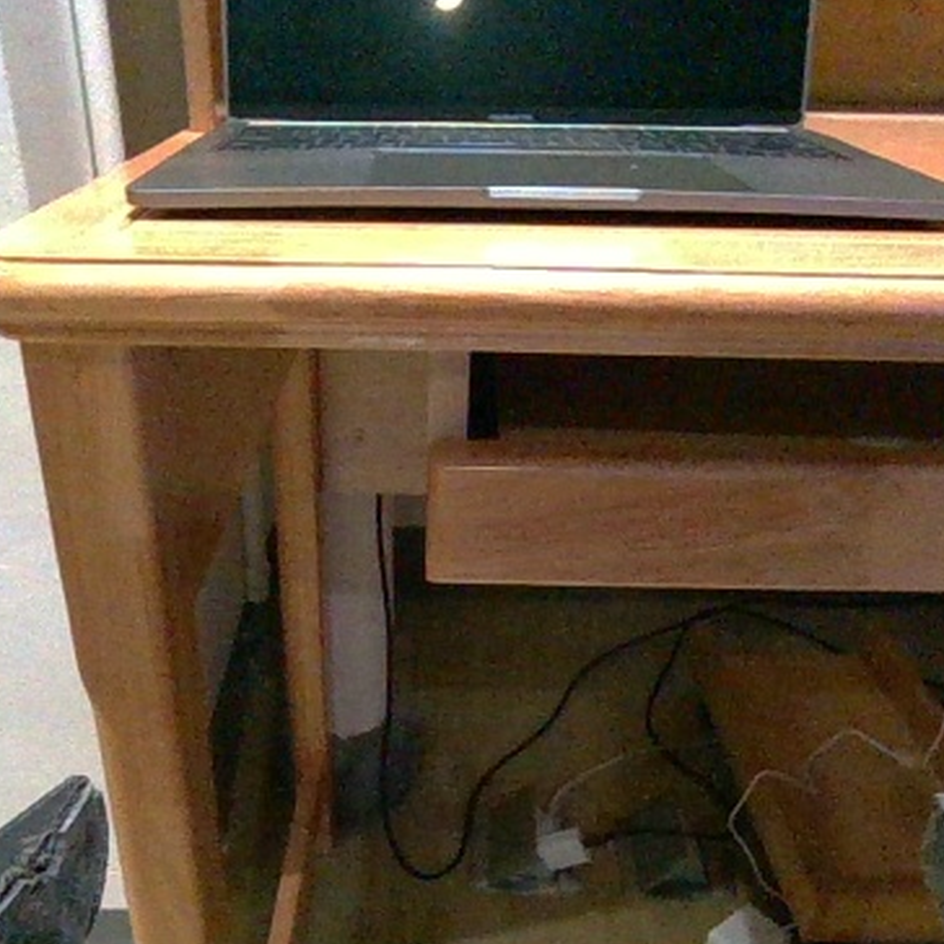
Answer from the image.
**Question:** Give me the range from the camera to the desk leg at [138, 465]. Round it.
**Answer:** 34 centimetres

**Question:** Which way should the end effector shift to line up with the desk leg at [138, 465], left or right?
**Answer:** left

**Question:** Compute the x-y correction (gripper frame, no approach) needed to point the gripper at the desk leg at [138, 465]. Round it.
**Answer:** 10 centimetres left, then 6 centimetres down

